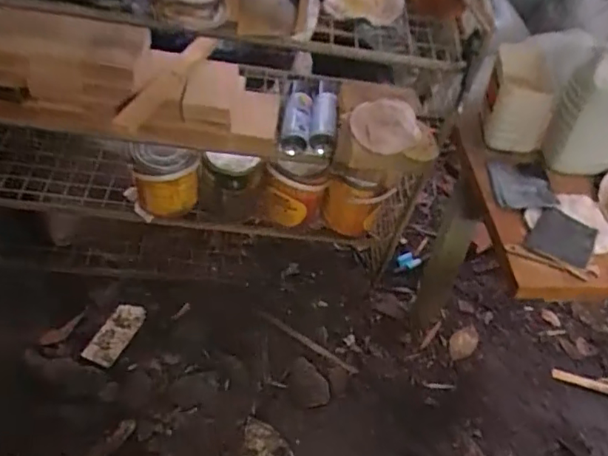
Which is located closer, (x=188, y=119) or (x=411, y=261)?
(x=188, y=119)

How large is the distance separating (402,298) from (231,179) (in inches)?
34.55

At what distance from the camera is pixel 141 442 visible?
152.4cm

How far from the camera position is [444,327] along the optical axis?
190.5cm

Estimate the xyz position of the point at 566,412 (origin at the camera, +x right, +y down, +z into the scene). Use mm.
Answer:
(855, 600, 1786)

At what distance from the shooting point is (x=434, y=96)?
4.919 ft

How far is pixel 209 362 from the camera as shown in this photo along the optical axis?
169.6 cm

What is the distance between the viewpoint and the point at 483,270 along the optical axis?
7.176 feet

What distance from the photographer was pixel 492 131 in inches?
50.33

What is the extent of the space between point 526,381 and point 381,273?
601mm

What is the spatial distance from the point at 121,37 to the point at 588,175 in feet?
3.477

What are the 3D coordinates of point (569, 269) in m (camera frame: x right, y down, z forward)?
(0.483, 0.075, 0.997)

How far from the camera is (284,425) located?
1.574m

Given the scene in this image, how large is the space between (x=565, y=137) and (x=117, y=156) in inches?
43.70

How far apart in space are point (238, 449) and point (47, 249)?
2.855 ft

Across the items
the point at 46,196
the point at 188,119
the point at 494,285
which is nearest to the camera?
the point at 188,119

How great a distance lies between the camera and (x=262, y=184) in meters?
1.549

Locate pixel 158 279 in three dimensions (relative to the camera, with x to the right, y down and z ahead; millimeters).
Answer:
(-486, 174, 1882)

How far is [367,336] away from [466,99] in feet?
2.952

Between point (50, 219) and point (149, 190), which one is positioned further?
point (50, 219)

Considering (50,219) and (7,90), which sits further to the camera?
(50,219)

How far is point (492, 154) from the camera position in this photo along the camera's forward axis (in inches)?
50.99

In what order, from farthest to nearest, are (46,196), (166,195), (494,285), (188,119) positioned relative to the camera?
1. (494,285)
2. (46,196)
3. (166,195)
4. (188,119)
